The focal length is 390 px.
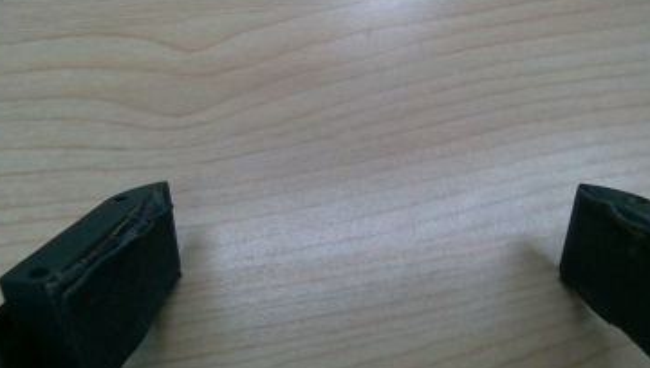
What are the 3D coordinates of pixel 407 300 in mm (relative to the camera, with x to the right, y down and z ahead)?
(22, 31, 103)

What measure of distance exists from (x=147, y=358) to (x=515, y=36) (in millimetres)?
155

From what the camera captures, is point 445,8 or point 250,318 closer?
point 250,318

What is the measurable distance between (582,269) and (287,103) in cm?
9.4

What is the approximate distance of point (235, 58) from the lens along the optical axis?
0.461 ft

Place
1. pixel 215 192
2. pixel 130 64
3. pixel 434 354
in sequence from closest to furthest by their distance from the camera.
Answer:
pixel 434 354 → pixel 215 192 → pixel 130 64

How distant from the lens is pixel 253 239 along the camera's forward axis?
111mm

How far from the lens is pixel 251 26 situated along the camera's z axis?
147 mm

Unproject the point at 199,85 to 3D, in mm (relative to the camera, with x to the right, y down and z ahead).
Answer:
(-43, -34, 136)

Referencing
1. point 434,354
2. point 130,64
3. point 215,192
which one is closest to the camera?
point 434,354

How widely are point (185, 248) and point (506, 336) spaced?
0.292ft

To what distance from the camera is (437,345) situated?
0.098 m

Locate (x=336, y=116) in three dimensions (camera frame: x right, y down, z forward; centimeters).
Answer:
(0.4, -2.2, 12.8)

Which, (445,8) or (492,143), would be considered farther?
(445,8)

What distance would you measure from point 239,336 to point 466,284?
0.202 feet

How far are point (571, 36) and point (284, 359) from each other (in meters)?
0.145

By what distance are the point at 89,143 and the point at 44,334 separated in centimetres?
8.5

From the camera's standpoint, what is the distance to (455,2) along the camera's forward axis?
14.9 centimetres

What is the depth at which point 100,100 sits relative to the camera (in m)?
0.134

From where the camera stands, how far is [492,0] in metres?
0.149

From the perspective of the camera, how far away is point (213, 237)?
11.2 centimetres

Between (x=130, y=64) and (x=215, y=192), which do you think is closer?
(x=215, y=192)

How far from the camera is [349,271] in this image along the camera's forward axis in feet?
0.349
